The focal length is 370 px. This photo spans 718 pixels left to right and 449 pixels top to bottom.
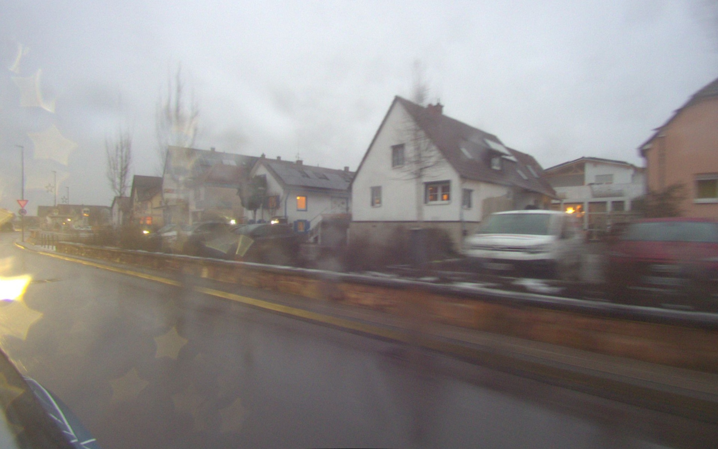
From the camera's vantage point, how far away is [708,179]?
15752 mm

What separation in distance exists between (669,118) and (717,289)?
16.0 m

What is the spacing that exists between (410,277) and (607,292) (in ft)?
8.96

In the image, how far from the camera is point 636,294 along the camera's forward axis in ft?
13.6

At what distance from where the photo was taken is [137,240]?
14.5m

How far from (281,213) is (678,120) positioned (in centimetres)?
2760

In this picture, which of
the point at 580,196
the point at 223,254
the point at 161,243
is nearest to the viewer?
the point at 223,254

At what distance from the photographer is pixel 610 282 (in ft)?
15.1

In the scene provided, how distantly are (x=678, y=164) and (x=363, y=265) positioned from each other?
54.9 ft

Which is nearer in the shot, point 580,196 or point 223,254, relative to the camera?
point 223,254

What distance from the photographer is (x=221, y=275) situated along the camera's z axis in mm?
9016

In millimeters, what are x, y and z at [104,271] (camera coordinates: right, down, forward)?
(-8217, 1534, 12320)

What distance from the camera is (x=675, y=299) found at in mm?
3984

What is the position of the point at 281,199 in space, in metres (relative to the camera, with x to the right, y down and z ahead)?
(-6.53, -2.09, 33.78)

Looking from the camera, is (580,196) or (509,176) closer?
(509,176)

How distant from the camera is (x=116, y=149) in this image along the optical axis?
16.8 meters

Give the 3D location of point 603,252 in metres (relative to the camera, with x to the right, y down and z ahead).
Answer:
(3.20, 0.36, 4.78)

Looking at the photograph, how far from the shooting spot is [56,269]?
12941 mm

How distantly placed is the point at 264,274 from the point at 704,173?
18.6m

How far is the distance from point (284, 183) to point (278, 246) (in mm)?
25585

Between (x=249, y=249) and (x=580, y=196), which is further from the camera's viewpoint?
(x=580, y=196)

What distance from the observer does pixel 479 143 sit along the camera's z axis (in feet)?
82.5

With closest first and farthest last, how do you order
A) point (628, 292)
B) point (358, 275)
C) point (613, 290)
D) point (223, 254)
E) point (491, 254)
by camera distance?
point (628, 292) < point (613, 290) < point (358, 275) < point (491, 254) < point (223, 254)
